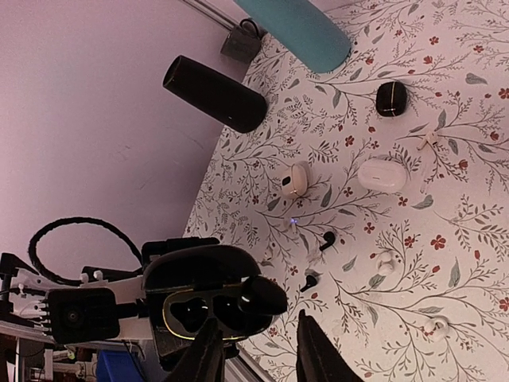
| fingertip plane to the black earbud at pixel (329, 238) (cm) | 22.9 |
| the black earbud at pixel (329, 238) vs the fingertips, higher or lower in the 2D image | higher |
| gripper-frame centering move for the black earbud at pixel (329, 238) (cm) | 10.0 right, then 12.3 down |
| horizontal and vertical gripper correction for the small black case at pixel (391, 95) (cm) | 18.2 right, then 6.6 up |
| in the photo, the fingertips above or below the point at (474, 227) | below |
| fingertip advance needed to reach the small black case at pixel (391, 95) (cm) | 27.8 |
